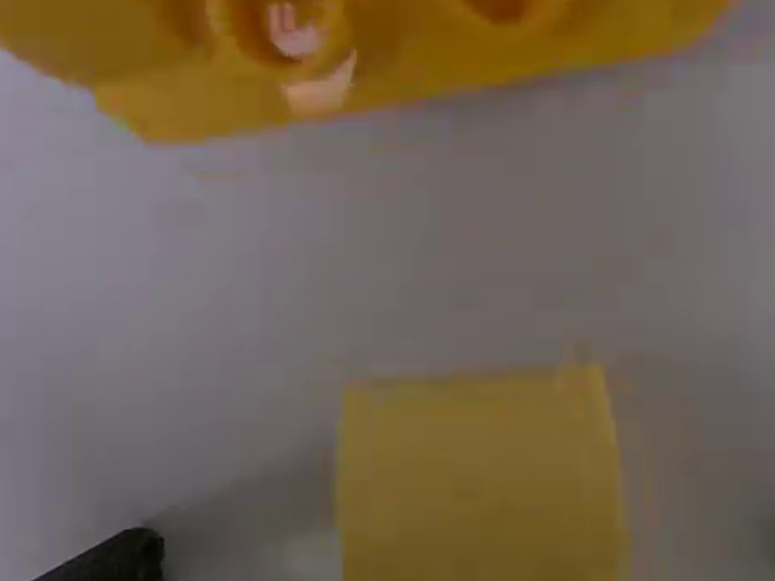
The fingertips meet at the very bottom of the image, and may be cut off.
(1) Does the robot need to move its hand up or down, as its camera sees things, to point at the small yellow brick at 486,501?
Solution: up
(2) how much sideways and how much vertical for the gripper to target the yellow car at 395,0
(in centimetres) Round it.
Solution: left: 1; up: 7
